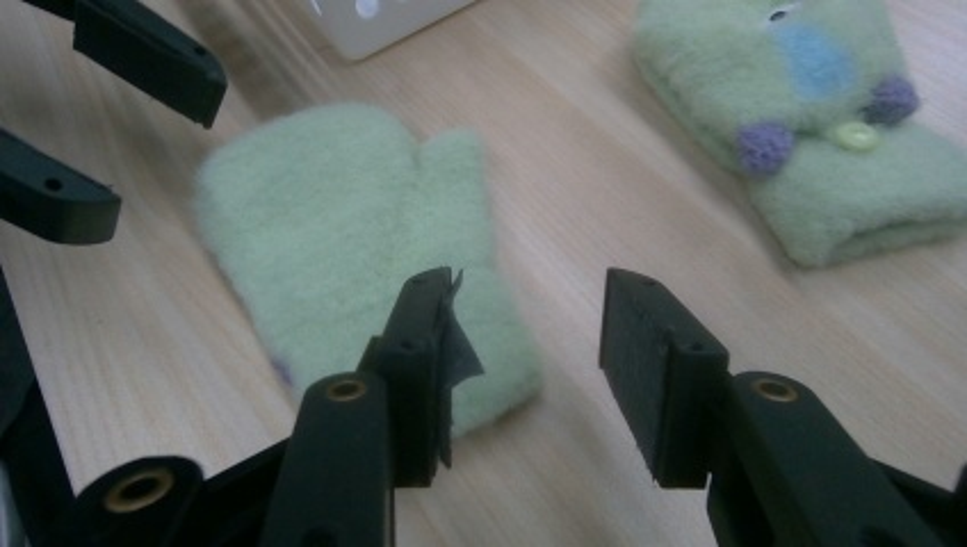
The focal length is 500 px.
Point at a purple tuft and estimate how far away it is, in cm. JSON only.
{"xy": [895, 103], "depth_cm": 14.0}
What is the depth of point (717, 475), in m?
0.069
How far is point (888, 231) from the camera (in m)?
0.137
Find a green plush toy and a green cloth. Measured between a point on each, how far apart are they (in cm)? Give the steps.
Green plush toy: pixel (776, 76), depth ≈ 14.2 cm
Green cloth: pixel (340, 208), depth ≈ 14.4 cm
Offset in the image plane ≈ 13.2 cm
Depth offset = 14.4 − 14.2 = 0.2 cm
Total distance = √(offset in the image plane² + depth offset²) = √(13.2² + 0.2²) = 13.2 cm
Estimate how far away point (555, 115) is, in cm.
17.7
